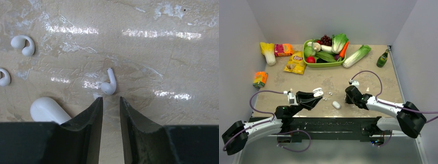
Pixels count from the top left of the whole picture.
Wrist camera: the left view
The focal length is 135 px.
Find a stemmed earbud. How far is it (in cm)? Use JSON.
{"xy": [108, 84], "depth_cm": 16.2}
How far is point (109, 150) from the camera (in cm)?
18.9
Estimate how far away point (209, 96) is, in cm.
14.9
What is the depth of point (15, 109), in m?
0.204
